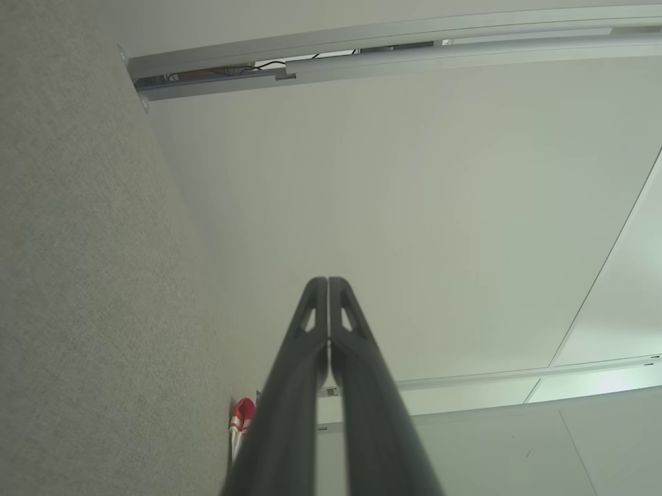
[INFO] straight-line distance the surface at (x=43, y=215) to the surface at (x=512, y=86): 68cm
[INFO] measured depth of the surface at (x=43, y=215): 18cm
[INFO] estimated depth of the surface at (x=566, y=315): 97cm
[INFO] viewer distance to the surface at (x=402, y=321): 95cm
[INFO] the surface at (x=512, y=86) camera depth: 59cm
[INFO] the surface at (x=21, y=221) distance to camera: 16cm
